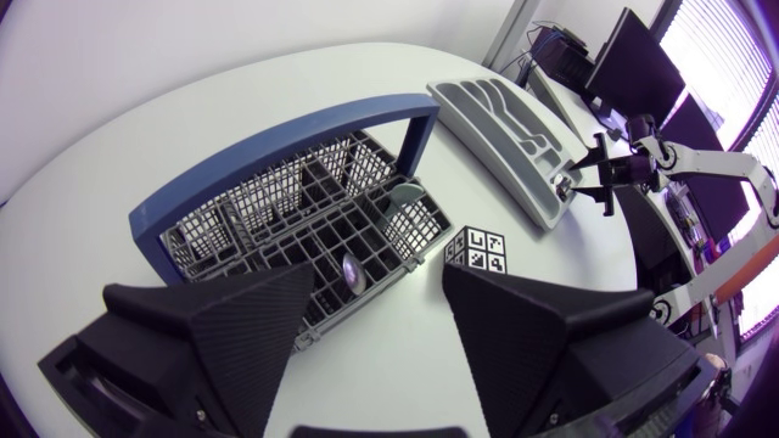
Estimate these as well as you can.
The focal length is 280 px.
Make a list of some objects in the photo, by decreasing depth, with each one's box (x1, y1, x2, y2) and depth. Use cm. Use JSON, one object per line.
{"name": "gray cutlery tray", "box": [427, 78, 582, 230], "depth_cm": 50.5}
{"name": "black and white marker cube", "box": [444, 226, 508, 274], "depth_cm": 30.6}
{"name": "dishwasher cutlery basket", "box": [129, 94, 450, 350], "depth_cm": 23.6}
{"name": "metal spoon", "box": [342, 253, 366, 296], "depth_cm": 16.8}

